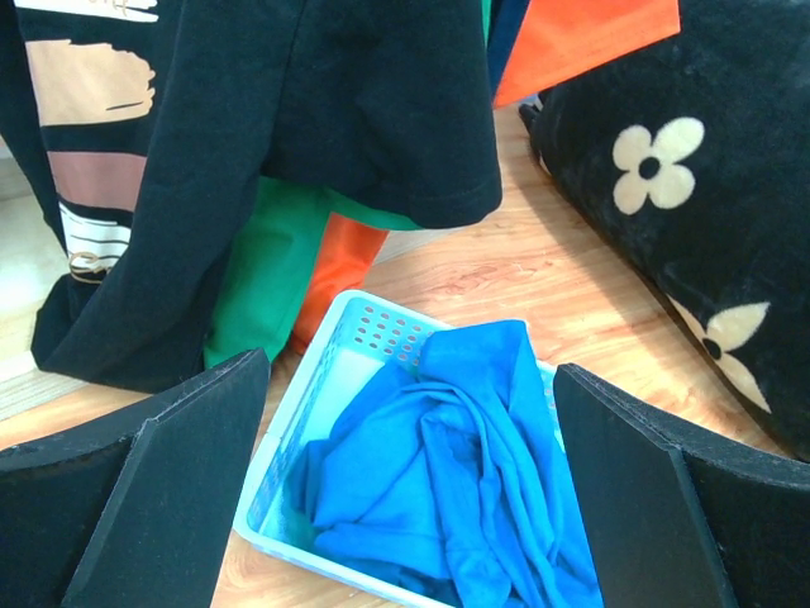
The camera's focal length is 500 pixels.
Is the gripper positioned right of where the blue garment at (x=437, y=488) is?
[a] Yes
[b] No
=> b
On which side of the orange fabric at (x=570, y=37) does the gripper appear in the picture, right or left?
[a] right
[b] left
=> b
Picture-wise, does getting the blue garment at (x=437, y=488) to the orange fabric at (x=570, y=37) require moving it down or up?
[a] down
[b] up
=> b
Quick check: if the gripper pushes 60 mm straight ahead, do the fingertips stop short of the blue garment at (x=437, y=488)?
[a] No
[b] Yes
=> a
